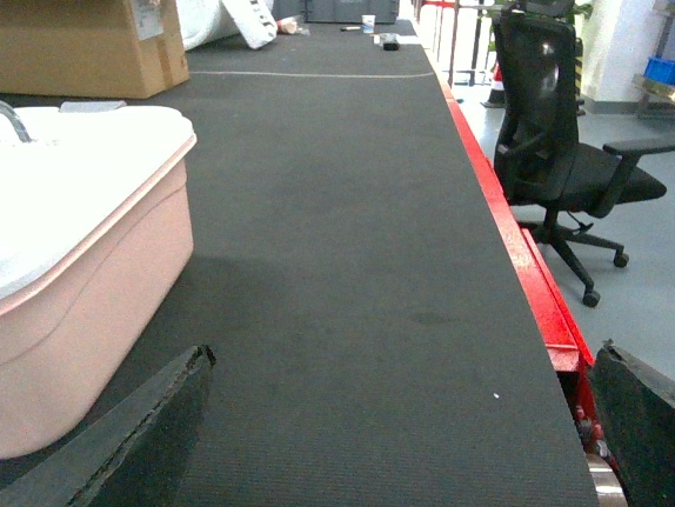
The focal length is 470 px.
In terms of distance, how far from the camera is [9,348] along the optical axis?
26.5 centimetres

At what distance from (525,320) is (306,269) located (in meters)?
0.233

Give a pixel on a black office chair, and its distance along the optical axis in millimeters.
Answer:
[560,151], 1528 millimeters

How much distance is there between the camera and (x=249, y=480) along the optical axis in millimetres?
317

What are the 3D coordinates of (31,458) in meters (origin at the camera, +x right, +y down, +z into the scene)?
(-0.212, 0.142, 0.331)

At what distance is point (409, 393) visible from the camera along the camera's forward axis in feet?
1.213

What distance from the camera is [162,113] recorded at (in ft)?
1.584

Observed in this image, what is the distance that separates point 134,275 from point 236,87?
1.039 metres

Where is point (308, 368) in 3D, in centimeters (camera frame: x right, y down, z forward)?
(-2.4, 9.6, 39.4)

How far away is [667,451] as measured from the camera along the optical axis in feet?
0.258

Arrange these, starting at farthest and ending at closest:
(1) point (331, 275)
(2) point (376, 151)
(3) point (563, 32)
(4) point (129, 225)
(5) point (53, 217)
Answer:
(3) point (563, 32) → (2) point (376, 151) → (1) point (331, 275) → (4) point (129, 225) → (5) point (53, 217)

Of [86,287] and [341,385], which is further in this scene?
[341,385]

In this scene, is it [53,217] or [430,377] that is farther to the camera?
[430,377]

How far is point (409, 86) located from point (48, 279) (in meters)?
1.209

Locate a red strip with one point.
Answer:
(525, 267)

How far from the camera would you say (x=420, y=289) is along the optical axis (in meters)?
0.488

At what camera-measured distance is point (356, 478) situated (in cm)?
31.4

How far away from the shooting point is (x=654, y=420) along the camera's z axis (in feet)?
0.258

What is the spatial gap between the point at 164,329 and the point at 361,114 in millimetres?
765
